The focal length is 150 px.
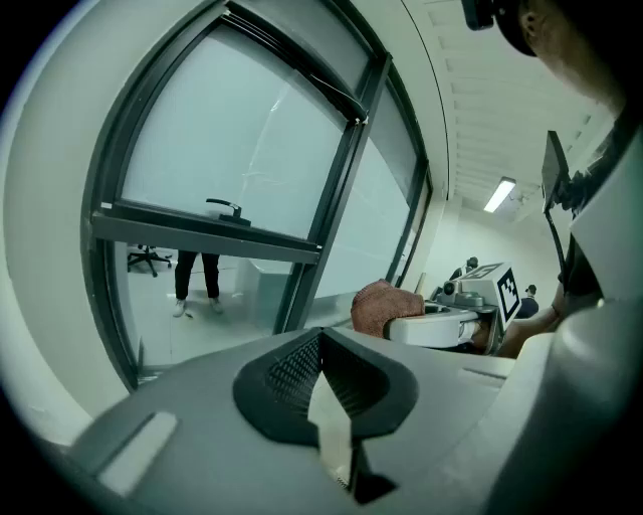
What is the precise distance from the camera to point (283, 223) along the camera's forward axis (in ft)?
2.285

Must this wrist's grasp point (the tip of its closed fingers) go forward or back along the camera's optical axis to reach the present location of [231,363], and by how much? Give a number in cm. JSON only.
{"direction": "back", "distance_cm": 5.3}

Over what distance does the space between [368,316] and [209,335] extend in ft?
5.299

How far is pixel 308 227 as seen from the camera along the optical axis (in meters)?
0.810

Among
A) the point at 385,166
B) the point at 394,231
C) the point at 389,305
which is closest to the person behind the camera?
the point at 389,305

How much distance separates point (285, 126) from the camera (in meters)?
0.523

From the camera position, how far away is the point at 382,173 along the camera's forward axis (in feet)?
3.841

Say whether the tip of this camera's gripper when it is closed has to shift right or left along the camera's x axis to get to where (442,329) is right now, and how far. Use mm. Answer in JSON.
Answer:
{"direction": "right", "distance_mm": 112}

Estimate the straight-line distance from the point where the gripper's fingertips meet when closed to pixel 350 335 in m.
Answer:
0.020

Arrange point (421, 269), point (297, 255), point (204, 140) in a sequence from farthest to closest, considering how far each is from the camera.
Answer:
point (421, 269) > point (297, 255) > point (204, 140)

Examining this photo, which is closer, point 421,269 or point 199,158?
point 199,158

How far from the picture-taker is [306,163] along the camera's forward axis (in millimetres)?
661

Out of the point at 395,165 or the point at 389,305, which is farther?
the point at 395,165

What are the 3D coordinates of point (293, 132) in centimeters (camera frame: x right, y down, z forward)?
(-12.3, -54.3, 55.8)

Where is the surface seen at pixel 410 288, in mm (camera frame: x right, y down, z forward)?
(1749, 653, 2711)

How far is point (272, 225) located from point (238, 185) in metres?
0.225

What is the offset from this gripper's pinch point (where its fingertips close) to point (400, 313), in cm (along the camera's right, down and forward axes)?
(7.5, 0.8, 3.4)

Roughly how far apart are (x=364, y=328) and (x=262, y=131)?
705mm

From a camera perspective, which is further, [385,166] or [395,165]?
[395,165]

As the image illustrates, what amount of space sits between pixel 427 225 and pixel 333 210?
108.52 inches

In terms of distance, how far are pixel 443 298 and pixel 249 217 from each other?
0.648m

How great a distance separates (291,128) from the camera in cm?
54.3

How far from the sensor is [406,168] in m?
1.527

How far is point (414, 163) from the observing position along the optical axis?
5.516 ft

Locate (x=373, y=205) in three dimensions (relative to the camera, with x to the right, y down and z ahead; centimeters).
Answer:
(43.3, -41.6, 120.5)

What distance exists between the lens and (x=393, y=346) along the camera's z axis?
0.243ft

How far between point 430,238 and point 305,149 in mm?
2949
